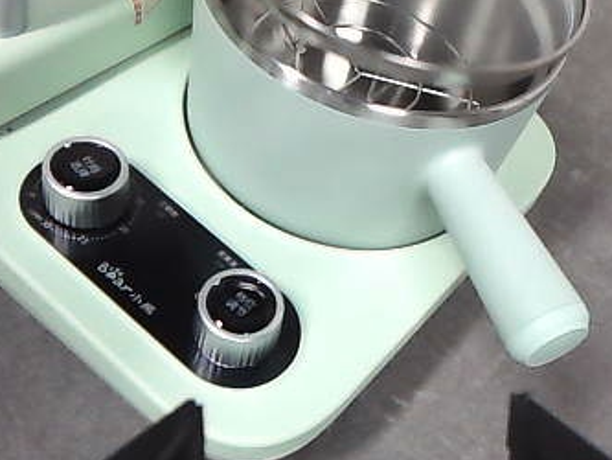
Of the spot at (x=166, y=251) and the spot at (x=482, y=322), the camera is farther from the spot at (x=482, y=322).
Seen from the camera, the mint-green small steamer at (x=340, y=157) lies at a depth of 31.7 cm.
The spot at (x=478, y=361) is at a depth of 40.8 cm.
